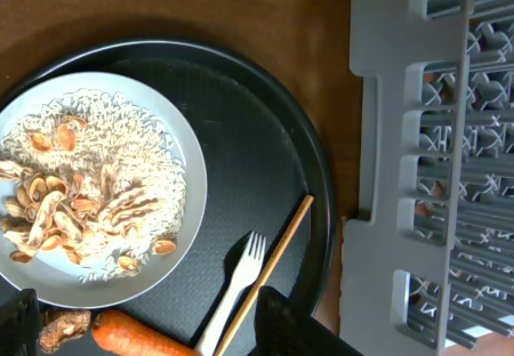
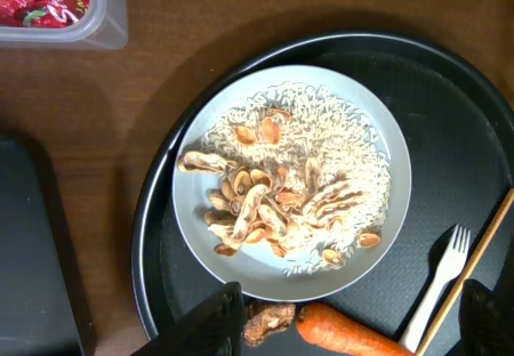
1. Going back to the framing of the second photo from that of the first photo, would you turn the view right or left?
Left
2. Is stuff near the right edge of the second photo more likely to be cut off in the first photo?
No
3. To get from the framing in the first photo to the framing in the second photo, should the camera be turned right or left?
Left
